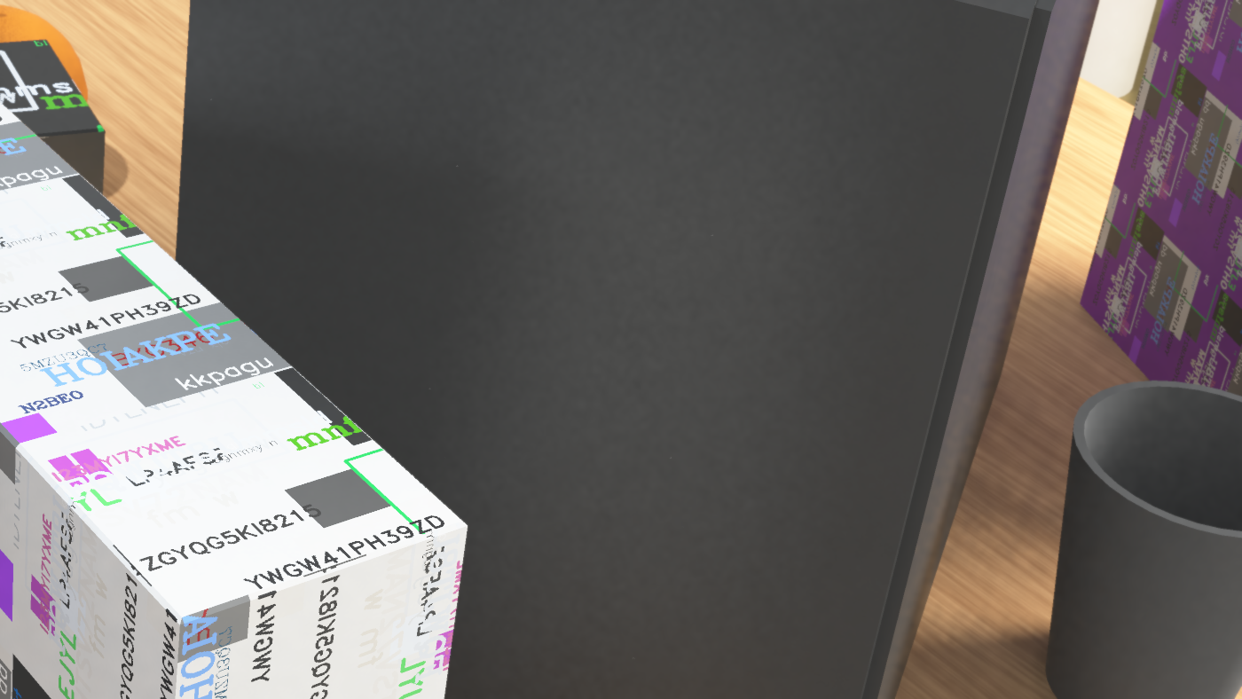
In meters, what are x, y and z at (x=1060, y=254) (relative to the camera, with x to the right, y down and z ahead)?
(0.166, -0.036, 0.950)

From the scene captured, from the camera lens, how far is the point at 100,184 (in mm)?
771

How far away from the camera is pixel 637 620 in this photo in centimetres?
58.6

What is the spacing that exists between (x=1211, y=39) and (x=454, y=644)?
1.210 feet

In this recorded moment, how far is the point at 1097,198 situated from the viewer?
995mm

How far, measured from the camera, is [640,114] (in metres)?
0.523

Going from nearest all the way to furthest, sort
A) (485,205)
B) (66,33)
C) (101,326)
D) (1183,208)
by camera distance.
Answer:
(101,326), (485,205), (1183,208), (66,33)

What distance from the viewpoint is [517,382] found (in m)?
0.564

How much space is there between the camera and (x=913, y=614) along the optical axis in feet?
2.186

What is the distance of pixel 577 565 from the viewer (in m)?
0.583

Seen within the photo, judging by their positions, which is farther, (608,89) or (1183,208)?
(1183,208)

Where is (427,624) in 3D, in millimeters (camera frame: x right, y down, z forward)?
(-36, 50, 461)

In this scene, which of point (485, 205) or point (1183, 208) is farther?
point (1183, 208)

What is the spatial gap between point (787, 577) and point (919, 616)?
16.4 cm

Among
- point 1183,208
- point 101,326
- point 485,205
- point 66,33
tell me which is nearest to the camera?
point 101,326

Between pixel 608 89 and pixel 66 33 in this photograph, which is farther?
pixel 66 33

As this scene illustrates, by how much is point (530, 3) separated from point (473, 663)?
17.3 cm

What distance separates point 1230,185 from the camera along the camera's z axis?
2.711 ft

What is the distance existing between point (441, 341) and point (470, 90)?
0.207ft

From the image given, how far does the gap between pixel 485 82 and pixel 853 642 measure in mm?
153

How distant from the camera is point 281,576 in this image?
1.421ft

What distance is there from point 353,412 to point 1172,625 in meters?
0.239

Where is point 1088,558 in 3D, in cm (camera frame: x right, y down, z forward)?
(12.7, 5.7, 68.6)
